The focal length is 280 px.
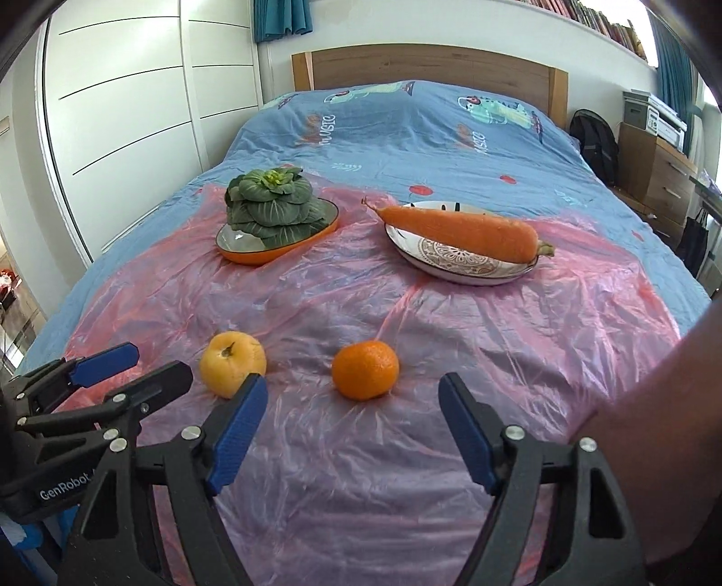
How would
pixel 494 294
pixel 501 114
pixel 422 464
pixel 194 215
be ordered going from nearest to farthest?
pixel 422 464, pixel 494 294, pixel 194 215, pixel 501 114

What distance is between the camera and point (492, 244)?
26.5 centimetres

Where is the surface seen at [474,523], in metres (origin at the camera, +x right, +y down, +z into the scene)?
(0.069, 0.125, 0.109)

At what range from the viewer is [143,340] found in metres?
0.223

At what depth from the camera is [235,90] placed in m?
1.115

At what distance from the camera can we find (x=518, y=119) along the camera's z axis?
76.8cm

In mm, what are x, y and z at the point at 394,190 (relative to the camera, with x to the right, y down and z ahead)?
(70, -191, 443)

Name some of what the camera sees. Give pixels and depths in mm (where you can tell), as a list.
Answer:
- wooden headboard (429, 68)
- blue bedspread (406, 135): 754 mm
- patterned plate (460, 264): 265 mm
- orange mandarin (366, 370): 171 mm

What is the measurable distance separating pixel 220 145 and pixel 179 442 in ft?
5.000

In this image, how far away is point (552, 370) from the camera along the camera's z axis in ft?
0.539

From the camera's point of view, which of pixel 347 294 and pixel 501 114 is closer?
pixel 347 294

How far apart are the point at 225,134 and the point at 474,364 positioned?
1556mm

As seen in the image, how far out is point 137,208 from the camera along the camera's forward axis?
0.785 meters

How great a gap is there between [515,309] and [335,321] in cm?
16.1

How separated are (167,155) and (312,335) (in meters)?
1.165

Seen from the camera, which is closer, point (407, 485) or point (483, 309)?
point (407, 485)

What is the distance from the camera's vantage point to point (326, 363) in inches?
8.10

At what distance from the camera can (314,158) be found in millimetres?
685
